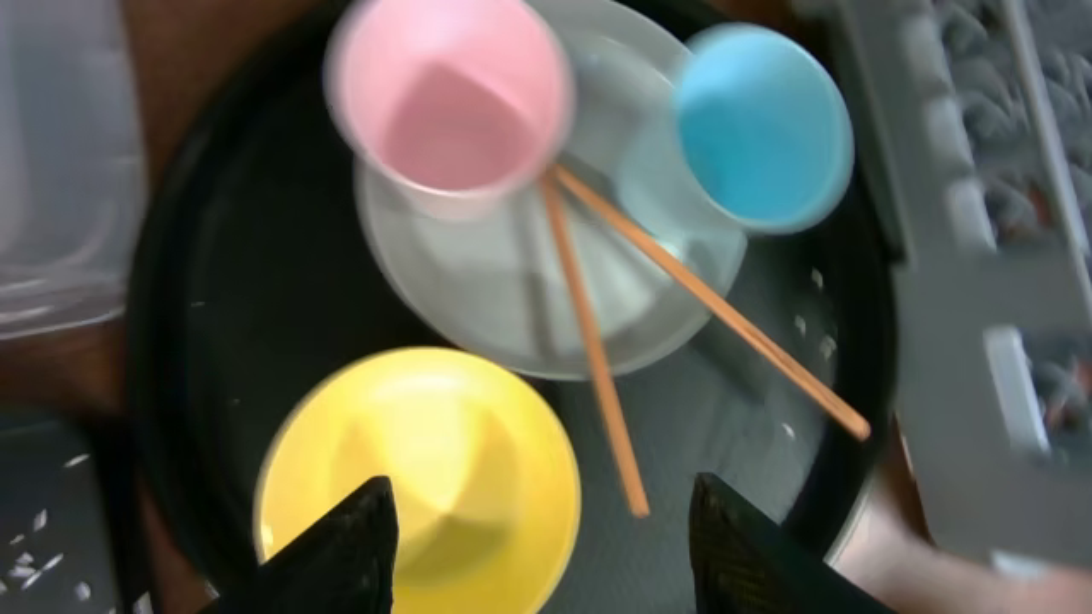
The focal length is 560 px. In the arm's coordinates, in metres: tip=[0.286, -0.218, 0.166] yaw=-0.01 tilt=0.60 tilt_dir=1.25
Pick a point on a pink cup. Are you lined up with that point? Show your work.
Pink cup: at (449, 77)
Going straight down, the gripper lands at: (472, 418)
Offset right in the picture ≈ -0.016 m
Offset up in the picture ≈ 0.142 m
Picture right, in the arm's axes = (cos(yaw), sin(yaw)) = (cos(-0.01), sin(-0.01)) = (1.000, -0.010)
Picture up, in the arm's axes = (-sin(yaw), cos(yaw)) = (0.010, 1.000)
Move = offset right × picture right + offset up × picture up = -0.016 × (1.000, -0.010) + 0.142 × (0.010, 1.000) = (-0.015, 0.142) m
Goal = tip + move = (0.286, -0.218) + (-0.015, 0.142) = (0.271, -0.076) m
Length of the move = √((-0.015)² + 0.142²) = 0.143 m
Lined up (within 0.02 m)? 0.143 ≥ 0.02, so no
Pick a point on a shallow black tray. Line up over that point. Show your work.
Shallow black tray: at (263, 301)
Going straight down, the gripper lands at: (472, 418)
Offset right in the picture ≈ -0.095 m
Offset up in the picture ≈ 0.053 m
Picture right, in the arm's axes = (cos(yaw), sin(yaw)) = (cos(-0.01), sin(-0.01)) = (1.000, -0.010)
Picture up, in the arm's axes = (-sin(yaw), cos(yaw)) = (0.010, 1.000)
Move = offset right × picture right + offset up × picture up = -0.095 × (1.000, -0.010) + 0.053 × (0.010, 1.000) = (-0.094, 0.054) m
Goal = tip + move = (0.286, -0.218) + (-0.094, 0.054) = (0.192, -0.164) m
Length of the move = √((-0.094)² + 0.054²) = 0.108 m
Already lined up (within 0.02 m)? 0.108 ≥ 0.02, so no
